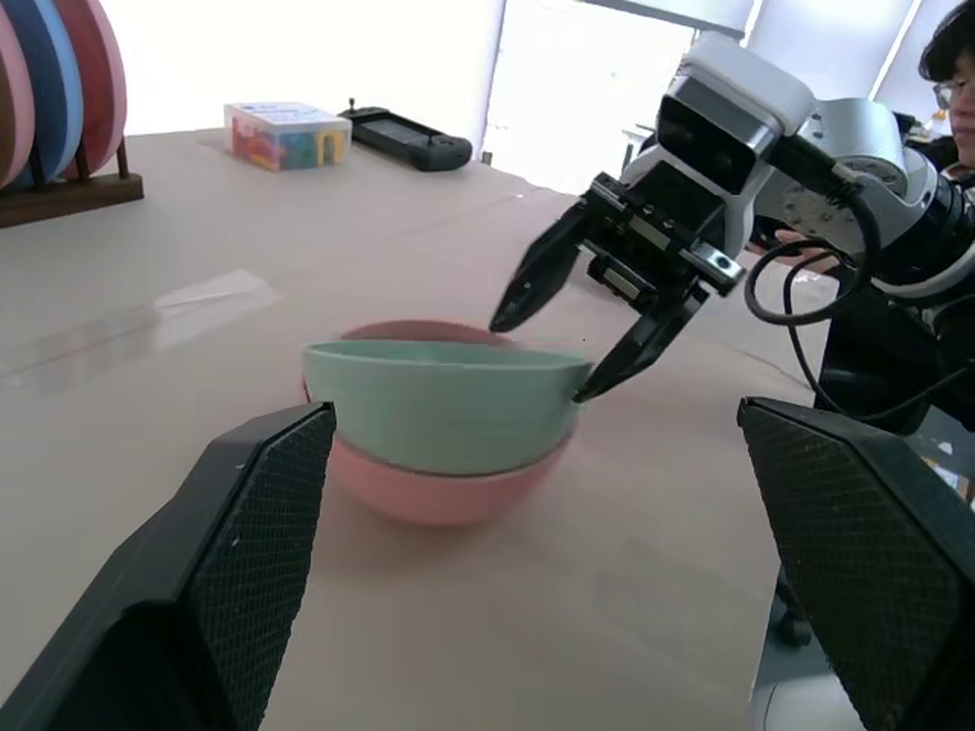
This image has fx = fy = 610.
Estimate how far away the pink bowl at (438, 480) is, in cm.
26.3
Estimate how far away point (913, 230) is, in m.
0.309
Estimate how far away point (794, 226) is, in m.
0.337
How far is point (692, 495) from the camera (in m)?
0.330
